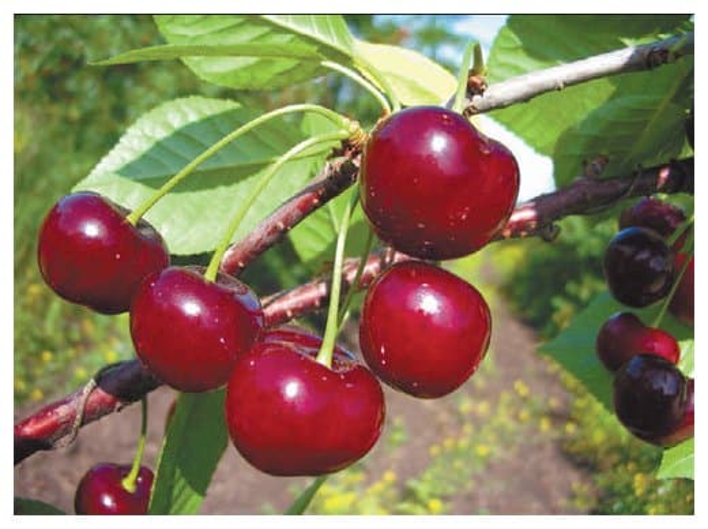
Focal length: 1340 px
Q: Let me know whether the green leaf at pixel x=211, y=179 is farther from the camera than 50 cm.
A: Nope.
Q: Which object has the greater depth, the cherry tree branch at pixel x=315, y=295 or the dark red cherry at pixel x=436, y=183?
A: The cherry tree branch.
Q: distance from camera to the point at x=195, y=366?
A: 20.1 cm.
Q: Report the point-to-point distance between the cherry tree branch at pixel x=315, y=295 and the green leaf at pixel x=211, y=179.
A: 3.3 cm.
